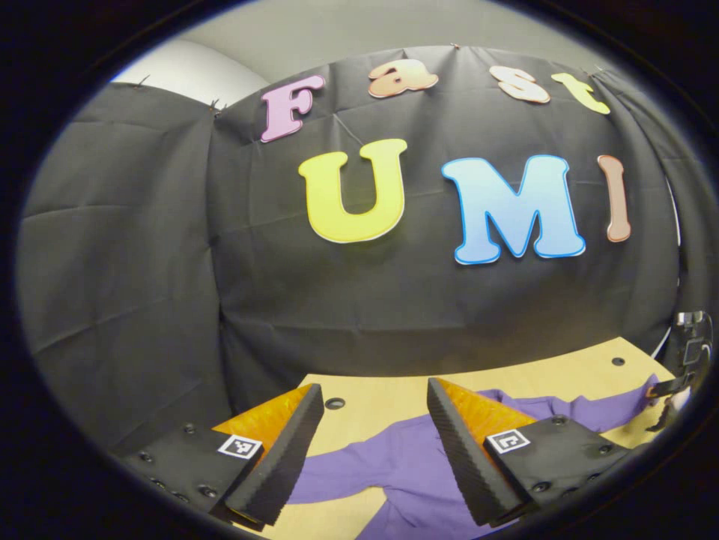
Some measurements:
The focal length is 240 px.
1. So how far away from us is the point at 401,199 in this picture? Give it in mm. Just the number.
706
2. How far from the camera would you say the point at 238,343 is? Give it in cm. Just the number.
97.3
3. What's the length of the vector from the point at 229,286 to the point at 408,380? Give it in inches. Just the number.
33.8
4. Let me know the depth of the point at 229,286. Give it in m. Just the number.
0.967
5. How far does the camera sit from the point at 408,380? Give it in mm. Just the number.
691
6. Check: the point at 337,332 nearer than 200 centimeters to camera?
yes
